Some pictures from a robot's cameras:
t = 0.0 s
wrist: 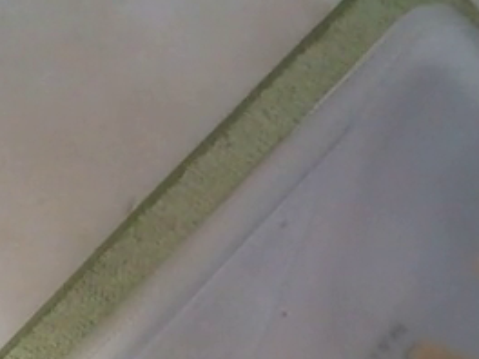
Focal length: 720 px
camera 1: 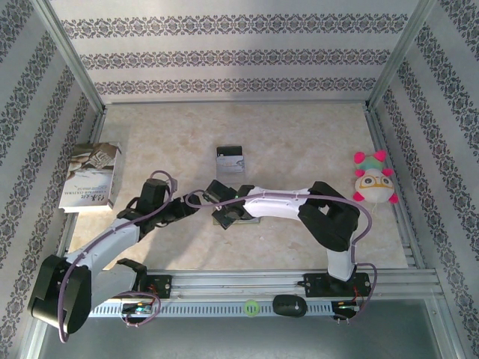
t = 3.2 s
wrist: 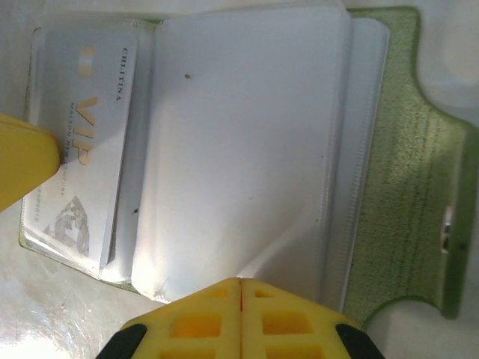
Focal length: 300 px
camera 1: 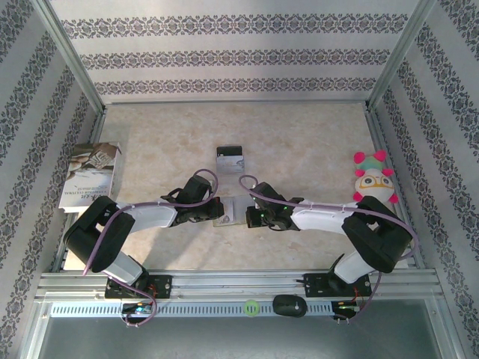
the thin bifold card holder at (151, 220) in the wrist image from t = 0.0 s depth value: 9.9 centimetres
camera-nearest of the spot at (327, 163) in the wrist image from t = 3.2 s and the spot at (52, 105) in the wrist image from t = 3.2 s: The spot at (327, 163) in the wrist image from t = 3.2 s
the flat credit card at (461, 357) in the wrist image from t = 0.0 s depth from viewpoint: 9.4 centimetres
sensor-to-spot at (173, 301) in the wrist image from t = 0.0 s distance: 9.8 centimetres
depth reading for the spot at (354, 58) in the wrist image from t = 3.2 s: 8.5 centimetres
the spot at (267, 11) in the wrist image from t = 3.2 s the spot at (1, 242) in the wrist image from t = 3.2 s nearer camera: The spot at (267, 11) in the wrist image from t = 3.2 s
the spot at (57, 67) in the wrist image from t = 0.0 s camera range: 9.9 centimetres
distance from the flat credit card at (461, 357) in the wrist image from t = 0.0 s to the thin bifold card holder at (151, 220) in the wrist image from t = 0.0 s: 4.6 centimetres
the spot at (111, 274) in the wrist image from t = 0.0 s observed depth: 9.8 centimetres
